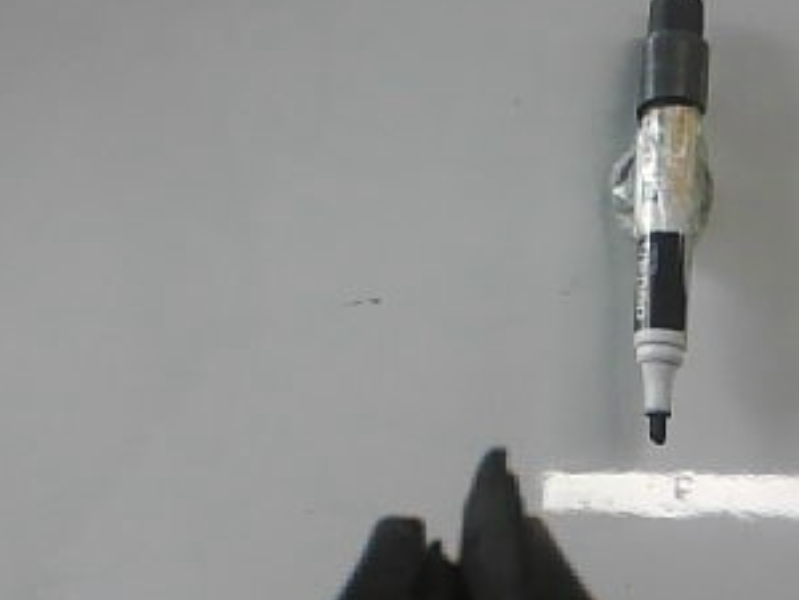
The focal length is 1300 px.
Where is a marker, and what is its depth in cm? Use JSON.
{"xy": [661, 182], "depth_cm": 36.7}
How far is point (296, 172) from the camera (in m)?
0.391
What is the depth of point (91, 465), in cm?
37.2
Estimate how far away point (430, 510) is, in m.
0.371
